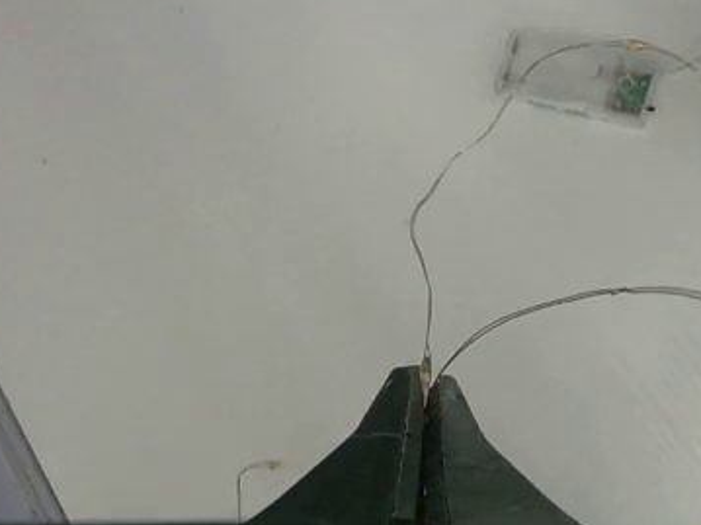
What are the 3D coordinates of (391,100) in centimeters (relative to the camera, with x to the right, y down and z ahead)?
(2.3, -8.9, 42.6)

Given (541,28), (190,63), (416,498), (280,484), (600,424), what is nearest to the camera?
(416,498)

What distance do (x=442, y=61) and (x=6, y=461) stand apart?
1.422ft

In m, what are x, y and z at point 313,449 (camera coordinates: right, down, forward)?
(-0.020, 0.105, 0.428)

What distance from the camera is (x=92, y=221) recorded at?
0.510 meters

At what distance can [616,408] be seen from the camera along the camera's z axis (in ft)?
1.181

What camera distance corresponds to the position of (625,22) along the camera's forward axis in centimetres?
37.4

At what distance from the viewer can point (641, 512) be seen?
351mm

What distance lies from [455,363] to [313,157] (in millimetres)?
144

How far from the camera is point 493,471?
0.092 m

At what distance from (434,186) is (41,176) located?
28.0 centimetres

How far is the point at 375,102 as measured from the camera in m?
0.430

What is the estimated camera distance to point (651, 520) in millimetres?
349

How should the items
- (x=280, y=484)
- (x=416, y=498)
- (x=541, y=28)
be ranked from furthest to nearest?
(x=280, y=484), (x=541, y=28), (x=416, y=498)

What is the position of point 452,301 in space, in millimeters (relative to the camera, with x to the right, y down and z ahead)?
(54, 21, 401)

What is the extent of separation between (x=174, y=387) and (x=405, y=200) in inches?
7.23

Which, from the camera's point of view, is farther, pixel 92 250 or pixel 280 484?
pixel 92 250

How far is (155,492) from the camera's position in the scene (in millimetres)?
472

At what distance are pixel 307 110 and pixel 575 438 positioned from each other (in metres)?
0.235

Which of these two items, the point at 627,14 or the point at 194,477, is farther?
the point at 194,477

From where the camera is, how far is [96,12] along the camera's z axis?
20.58 inches

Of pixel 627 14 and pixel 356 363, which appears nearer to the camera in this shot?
pixel 627 14

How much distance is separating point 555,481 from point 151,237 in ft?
0.930
